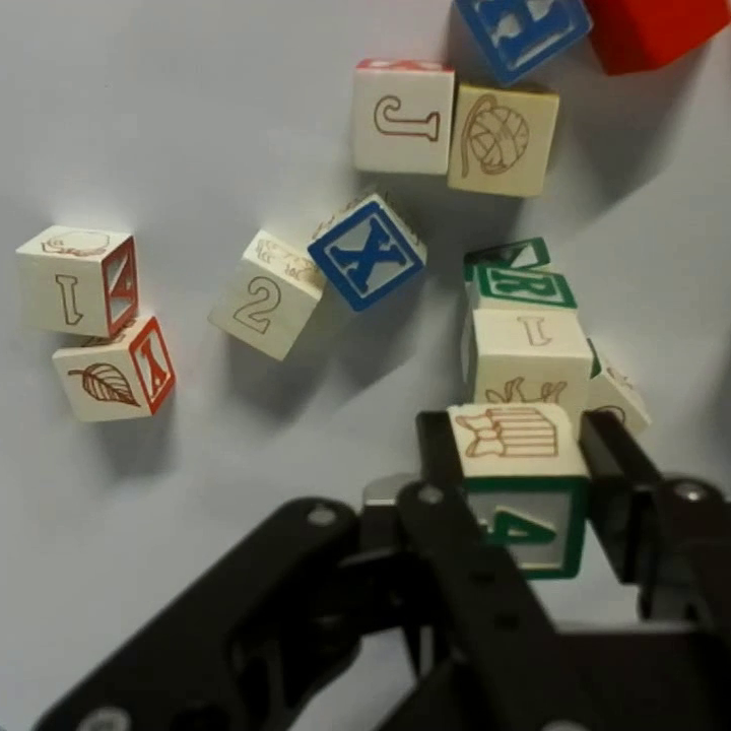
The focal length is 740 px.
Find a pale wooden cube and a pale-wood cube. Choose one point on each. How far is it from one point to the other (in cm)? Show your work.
Pale wooden cube: at (261, 313), depth ≈ 25.7 cm
Pale-wood cube: at (505, 123), depth ≈ 22.2 cm
Difference across the image ≈ 9.5 cm
Depth difference = 25.7 - 22.2 = 3.5 cm
Straight-line distance = √(difference across the image² + depth difference²) = √(9.5² + 3.5²) = 10.1 cm
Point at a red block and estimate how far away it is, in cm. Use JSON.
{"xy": [649, 31], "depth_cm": 20.6}
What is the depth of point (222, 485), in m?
0.333
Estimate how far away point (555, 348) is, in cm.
19.5
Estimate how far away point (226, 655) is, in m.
0.090
